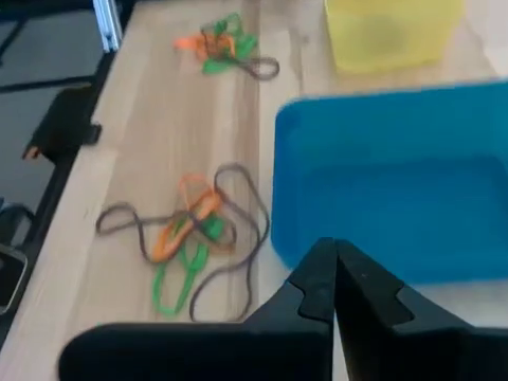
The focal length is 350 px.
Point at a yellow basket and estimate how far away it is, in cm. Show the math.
Position in the image: (391, 33)
Edge pixels: (330, 36), (449, 36)
Size in the image = 449 − 330 = 119 px
Real size ≈ 11.5 cm
Distance from the camera = focal length × real size / size in the image = 350 × 11.5 / 119 = 33.8 cm
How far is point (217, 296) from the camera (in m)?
0.244
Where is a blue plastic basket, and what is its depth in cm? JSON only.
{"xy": [442, 175], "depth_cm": 27.7}
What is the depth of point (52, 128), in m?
0.357
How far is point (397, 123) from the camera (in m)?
0.259
